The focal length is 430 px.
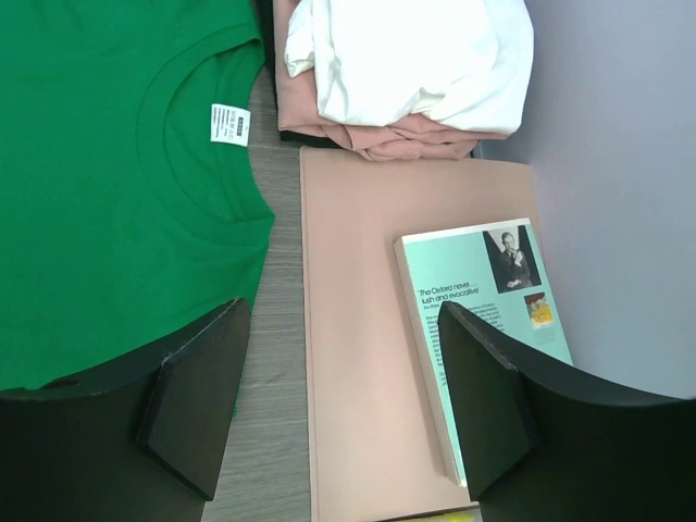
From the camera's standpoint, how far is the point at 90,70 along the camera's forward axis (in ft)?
1.061

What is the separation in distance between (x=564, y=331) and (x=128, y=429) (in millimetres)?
394

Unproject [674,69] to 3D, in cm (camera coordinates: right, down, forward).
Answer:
(23.5, -13.8, 30.4)

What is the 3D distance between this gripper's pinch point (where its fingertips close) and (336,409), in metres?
0.203

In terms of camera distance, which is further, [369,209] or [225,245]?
[369,209]

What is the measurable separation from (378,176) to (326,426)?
0.708 ft

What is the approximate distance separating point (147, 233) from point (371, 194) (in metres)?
0.185

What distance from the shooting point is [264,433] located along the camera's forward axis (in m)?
0.309

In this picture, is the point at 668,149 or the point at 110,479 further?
the point at 668,149

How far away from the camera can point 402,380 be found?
348mm

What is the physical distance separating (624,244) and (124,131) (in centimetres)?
40.1

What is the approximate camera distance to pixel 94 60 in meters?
0.326

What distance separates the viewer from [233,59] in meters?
0.365

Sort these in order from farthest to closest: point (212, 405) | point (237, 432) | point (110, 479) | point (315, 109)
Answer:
point (315, 109)
point (237, 432)
point (212, 405)
point (110, 479)

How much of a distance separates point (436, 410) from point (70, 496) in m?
0.307

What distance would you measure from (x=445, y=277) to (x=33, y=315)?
0.971 ft

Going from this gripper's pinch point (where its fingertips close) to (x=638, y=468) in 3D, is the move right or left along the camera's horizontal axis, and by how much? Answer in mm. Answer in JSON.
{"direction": "right", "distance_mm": 39}

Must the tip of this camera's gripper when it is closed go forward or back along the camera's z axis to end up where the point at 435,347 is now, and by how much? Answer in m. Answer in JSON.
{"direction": "forward", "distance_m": 0.185}

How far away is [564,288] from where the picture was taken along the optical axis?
38.9 centimetres

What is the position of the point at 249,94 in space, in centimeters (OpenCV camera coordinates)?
(-8.7, -14.4, 36.7)

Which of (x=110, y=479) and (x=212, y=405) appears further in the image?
(x=212, y=405)

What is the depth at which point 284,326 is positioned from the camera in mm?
331

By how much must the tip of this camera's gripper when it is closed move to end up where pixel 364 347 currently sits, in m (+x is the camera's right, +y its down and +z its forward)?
(0.015, 0.052, 0.196)

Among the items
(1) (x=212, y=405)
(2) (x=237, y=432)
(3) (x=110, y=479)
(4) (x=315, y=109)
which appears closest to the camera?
(3) (x=110, y=479)

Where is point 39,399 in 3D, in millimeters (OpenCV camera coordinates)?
(-38, 17, 52)

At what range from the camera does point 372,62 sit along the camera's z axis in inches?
12.36

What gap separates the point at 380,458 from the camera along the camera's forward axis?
329 millimetres
